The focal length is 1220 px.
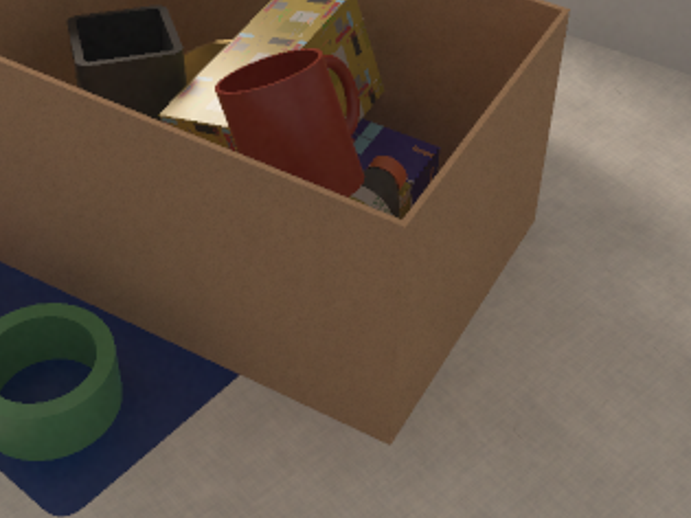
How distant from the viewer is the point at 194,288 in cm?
87.6

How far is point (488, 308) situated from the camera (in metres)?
0.966

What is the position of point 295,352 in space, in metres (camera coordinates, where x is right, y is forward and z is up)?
(-0.035, 0.863, -0.064)

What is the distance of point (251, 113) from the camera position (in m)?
0.791

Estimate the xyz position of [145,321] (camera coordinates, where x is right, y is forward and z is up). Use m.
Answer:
(-0.150, 0.940, -0.046)

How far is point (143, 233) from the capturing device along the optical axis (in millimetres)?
864

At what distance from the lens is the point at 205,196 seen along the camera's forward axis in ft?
2.620

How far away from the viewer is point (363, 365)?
2.727 ft

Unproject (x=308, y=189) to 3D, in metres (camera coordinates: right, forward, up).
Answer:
(-0.022, 0.741, 0.042)

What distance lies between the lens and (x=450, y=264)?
33.10 inches

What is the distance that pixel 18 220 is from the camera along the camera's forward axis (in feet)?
3.081

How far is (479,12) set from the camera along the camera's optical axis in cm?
91.2
